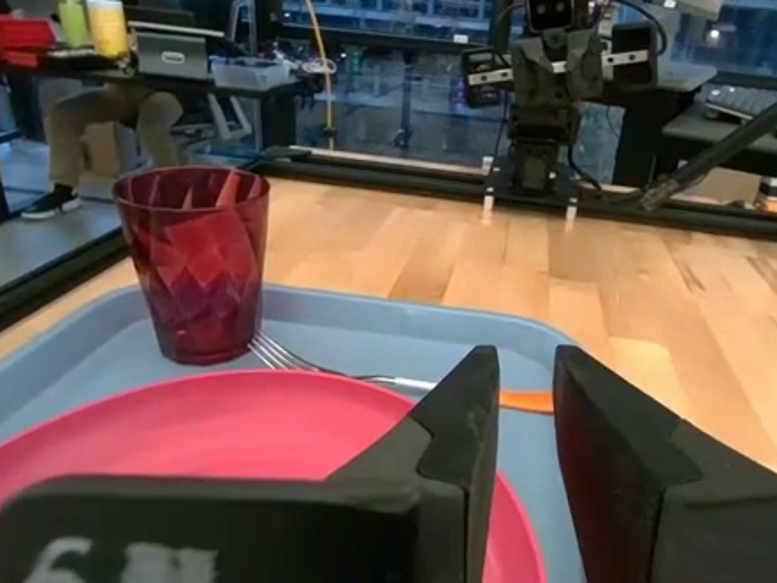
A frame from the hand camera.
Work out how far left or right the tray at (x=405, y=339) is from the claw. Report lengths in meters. It's 0.060 m left.
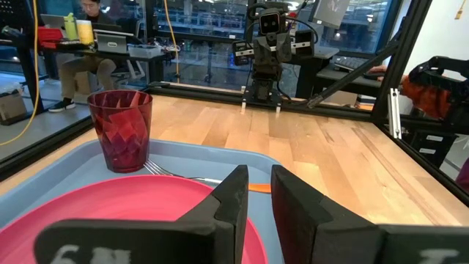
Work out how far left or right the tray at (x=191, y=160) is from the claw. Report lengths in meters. It's 0.091 m left.
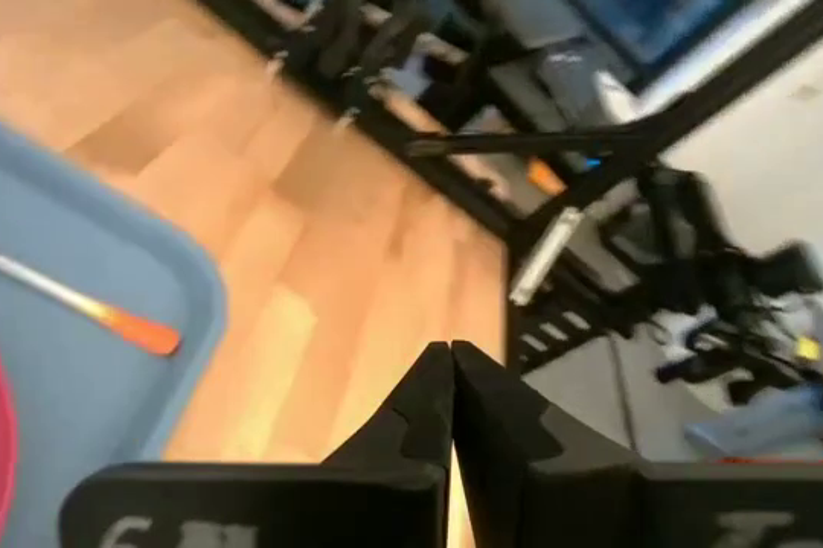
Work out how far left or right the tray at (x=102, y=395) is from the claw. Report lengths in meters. It's 0.188 m left.
